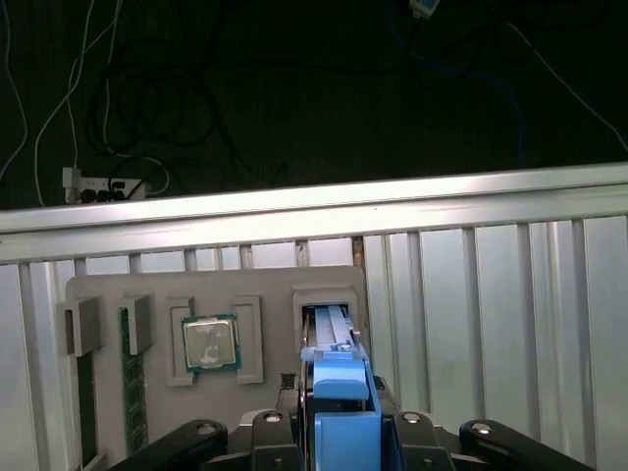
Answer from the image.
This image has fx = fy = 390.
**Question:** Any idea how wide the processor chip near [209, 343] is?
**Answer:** 3.6 centimeters

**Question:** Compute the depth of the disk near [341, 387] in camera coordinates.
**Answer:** 12.4 centimeters

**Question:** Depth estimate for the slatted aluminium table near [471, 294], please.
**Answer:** 27.9 centimeters

